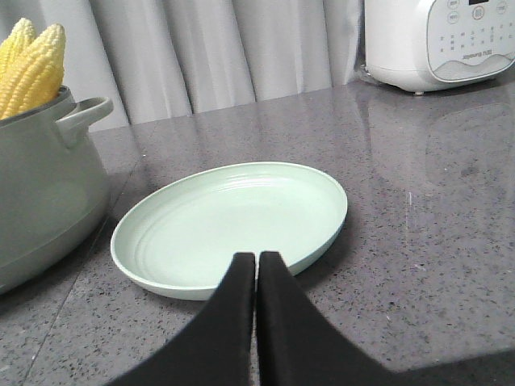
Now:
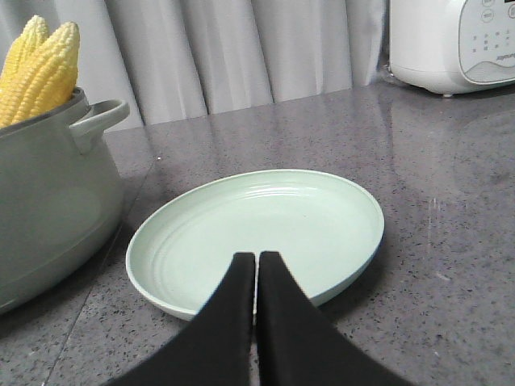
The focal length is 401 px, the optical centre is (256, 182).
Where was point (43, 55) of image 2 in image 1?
[30, 55]
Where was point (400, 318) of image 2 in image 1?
[359, 289]
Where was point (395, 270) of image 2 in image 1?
[358, 249]
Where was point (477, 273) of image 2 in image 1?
[430, 250]
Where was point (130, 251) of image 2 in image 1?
[115, 239]
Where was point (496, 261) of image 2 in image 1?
[448, 239]
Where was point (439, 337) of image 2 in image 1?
[391, 304]
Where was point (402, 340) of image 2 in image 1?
[359, 307]
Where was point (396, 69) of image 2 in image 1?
[372, 68]
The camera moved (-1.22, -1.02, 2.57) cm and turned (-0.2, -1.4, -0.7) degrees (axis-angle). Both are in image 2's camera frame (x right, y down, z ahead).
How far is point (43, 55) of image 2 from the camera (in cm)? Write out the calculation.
Same point in image 1: (30, 55)
Lens distortion: small
Corrected for the turn = (30, 55) rotated by (0.2, 1.4, 0.7) degrees = (44, 52)
Shift in y = 52 − 55 = -3 px, too small to triangulate
Depth by eye ≈ 32.4 cm
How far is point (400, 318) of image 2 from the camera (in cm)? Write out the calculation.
Same point in image 1: (359, 289)
Lens distortion: small
Corrected for the turn = (359, 289) rotated by (0.2, 1.4, 0.7) degrees = (368, 290)
Shift in x = 368 − 400 = -32 px
Pixels from centre = 368 − 256 = 112 px
Depth = (focal length × move right − pixels from centre × move ahead) / shift = (401 × (-1.22) − 112 × 2.57) / (-32) = (-489.22 − 287.84) / (-32) = -777.06 / (-32) = 24.3 cm
